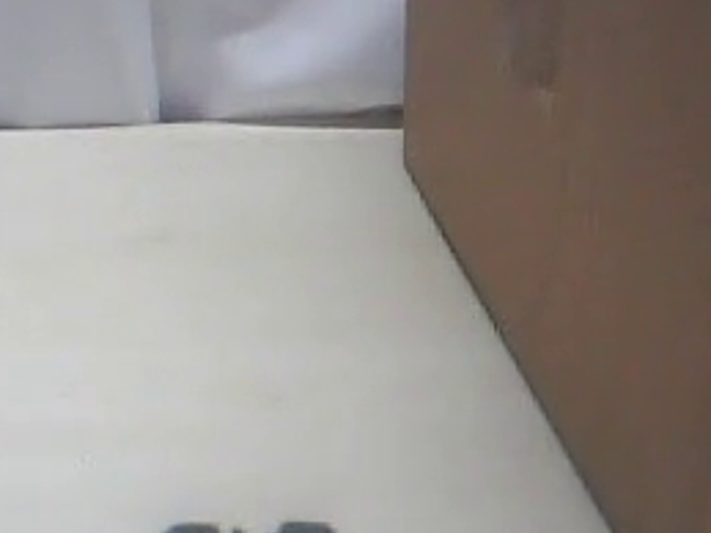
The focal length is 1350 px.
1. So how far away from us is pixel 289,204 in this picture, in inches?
It's 23.8 in away.
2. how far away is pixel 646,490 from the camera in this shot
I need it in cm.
38.6 cm from the camera.
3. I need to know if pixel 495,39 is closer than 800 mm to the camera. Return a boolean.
true
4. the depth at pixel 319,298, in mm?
Around 536 mm.
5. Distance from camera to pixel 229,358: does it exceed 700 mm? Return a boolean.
false
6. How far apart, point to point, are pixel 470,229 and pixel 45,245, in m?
It comes to 0.181 m.
